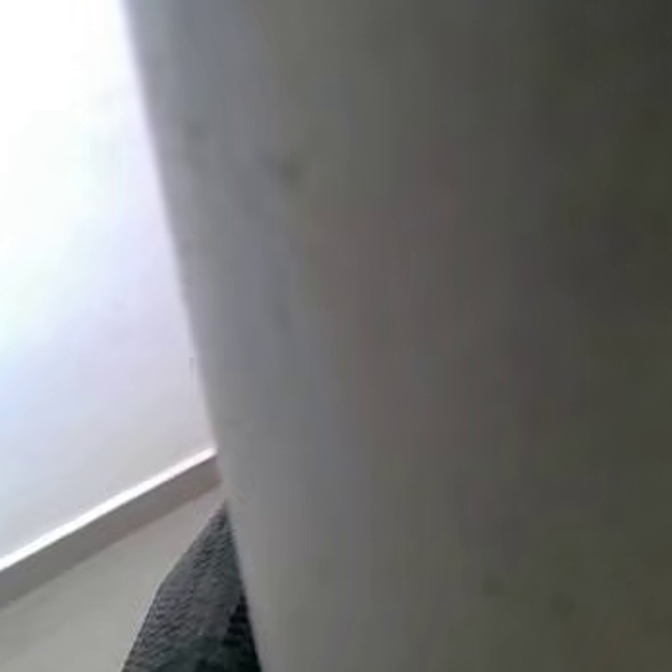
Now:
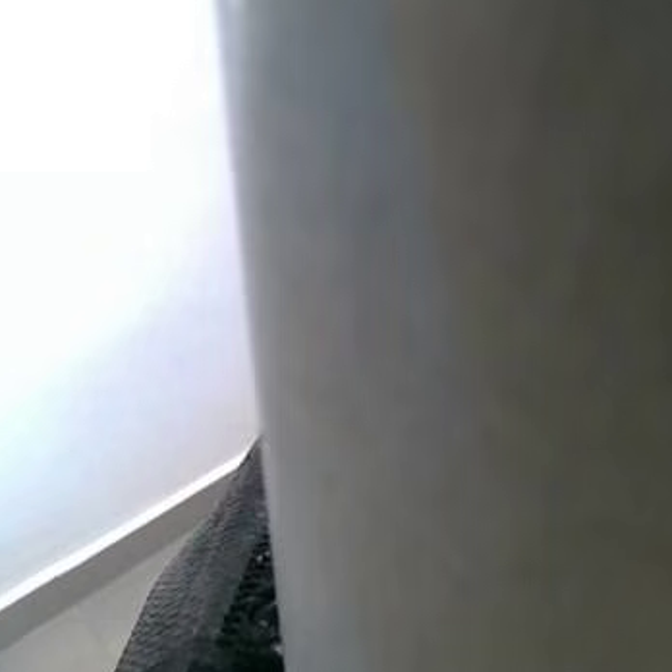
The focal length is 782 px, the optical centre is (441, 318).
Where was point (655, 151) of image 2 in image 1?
out of view
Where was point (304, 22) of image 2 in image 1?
out of view
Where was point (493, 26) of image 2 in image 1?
out of view
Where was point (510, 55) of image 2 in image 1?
out of view
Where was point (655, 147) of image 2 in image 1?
out of view
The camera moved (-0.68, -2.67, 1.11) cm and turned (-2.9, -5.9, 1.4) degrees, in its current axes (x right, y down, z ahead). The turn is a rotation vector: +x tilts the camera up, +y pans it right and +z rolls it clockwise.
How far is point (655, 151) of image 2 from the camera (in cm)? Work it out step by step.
Same point in image 1: out of view, so can't triangulate
Estimated depth ~ 3.4 cm
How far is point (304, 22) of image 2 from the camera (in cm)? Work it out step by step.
Same point in image 1: out of view, so can't triangulate
Estimated depth ~ 3.6 cm
